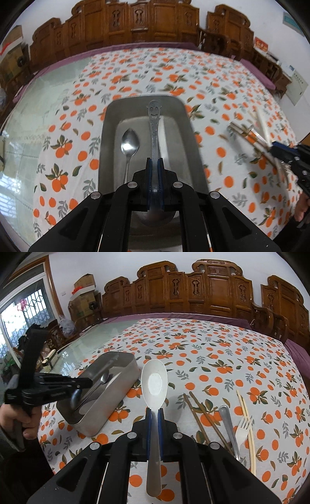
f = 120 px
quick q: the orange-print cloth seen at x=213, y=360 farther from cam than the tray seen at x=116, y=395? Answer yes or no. Yes
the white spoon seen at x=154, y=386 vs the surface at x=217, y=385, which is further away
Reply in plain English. The surface at x=217, y=385 is the farther one.
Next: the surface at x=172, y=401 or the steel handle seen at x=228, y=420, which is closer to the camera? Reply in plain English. Pretty sure it's the steel handle seen at x=228, y=420.
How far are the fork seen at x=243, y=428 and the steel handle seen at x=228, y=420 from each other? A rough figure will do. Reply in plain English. It's about 4 cm.
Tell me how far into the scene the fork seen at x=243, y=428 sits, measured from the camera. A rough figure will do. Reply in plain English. I'd say 15 cm.
